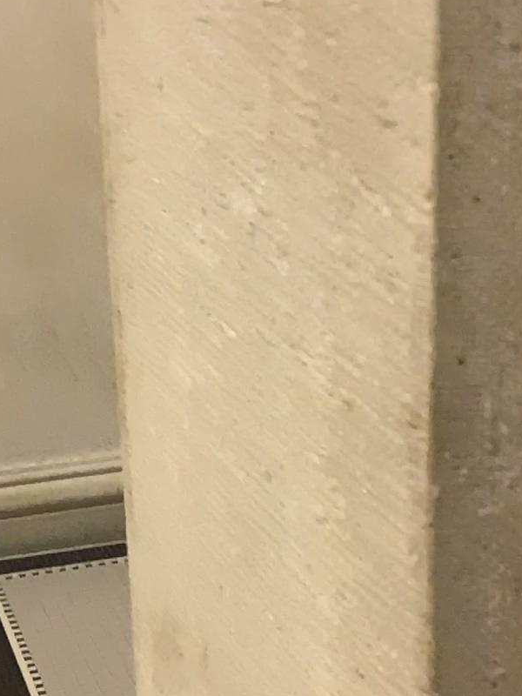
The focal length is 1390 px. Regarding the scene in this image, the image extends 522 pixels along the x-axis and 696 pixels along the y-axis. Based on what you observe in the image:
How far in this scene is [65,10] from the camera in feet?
13.0

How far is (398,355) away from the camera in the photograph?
1.76 feet

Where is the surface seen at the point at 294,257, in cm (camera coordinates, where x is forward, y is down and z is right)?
(65, -4, 2)

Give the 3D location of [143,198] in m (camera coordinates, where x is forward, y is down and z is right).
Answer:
(0.88, -0.09, -0.07)

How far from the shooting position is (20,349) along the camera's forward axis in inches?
164

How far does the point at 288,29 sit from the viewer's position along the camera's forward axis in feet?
2.06

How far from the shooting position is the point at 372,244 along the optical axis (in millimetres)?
552

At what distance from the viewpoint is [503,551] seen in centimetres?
56

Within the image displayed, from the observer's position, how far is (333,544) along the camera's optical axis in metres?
0.64

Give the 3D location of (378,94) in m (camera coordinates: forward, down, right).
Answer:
(0.54, -0.10, 0.04)

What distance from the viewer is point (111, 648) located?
3535 mm

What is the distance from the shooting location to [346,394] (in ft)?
1.99
